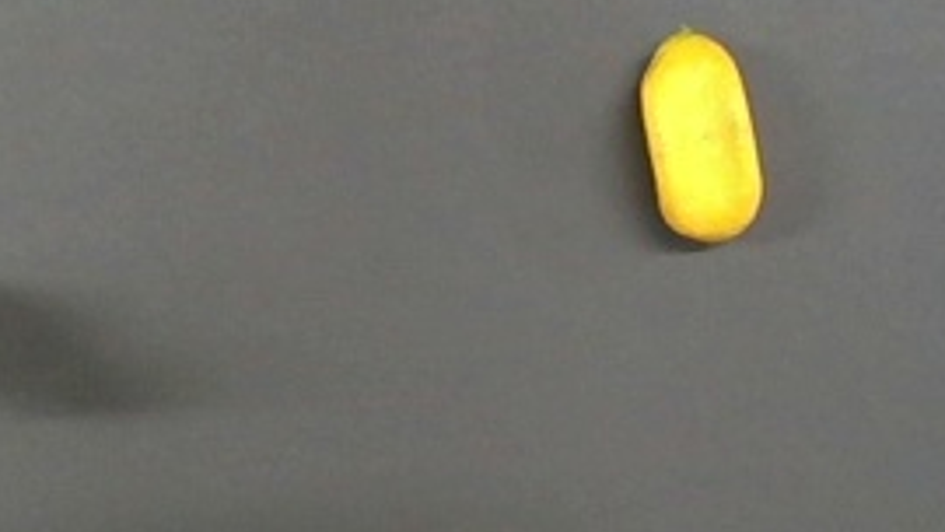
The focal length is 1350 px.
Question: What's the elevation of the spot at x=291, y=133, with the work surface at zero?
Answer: Around 0.0 centimetres

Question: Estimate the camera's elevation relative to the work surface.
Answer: Around 60.0 centimetres

